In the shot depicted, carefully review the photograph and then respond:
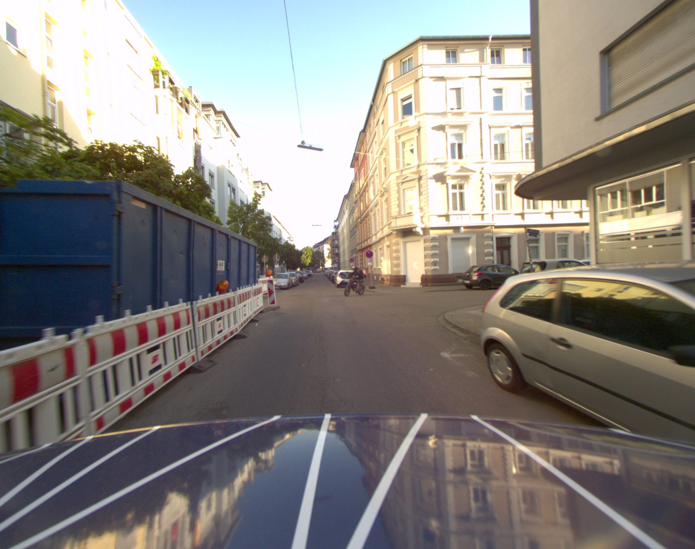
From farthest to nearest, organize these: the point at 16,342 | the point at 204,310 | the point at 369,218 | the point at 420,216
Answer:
1. the point at 369,218
2. the point at 420,216
3. the point at 204,310
4. the point at 16,342

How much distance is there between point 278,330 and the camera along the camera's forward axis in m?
7.91

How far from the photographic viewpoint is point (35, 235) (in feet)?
8.91

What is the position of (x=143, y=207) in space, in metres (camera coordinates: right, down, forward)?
(-2.53, -0.83, 3.34)

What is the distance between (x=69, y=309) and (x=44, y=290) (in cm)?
33

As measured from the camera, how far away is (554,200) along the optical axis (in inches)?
300

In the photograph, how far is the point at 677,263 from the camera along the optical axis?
16.8 ft

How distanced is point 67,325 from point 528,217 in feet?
79.6

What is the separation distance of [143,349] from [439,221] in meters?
19.4

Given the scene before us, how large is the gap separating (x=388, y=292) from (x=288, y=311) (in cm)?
892

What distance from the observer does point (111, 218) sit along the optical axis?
2.86m

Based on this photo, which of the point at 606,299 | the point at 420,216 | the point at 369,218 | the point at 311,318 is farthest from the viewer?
the point at 369,218

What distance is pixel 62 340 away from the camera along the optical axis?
2.78 metres

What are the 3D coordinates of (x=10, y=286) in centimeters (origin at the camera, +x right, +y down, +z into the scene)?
(-348, 12, 270)

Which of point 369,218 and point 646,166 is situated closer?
point 646,166

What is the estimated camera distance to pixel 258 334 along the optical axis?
7.48 meters

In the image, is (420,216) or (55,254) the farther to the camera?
(420,216)

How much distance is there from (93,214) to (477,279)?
1694cm

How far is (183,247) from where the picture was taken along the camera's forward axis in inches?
176

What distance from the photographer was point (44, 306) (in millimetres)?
2735

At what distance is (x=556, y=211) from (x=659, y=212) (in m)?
18.5

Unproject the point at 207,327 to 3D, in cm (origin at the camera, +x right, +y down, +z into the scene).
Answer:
(-254, 95, 499)
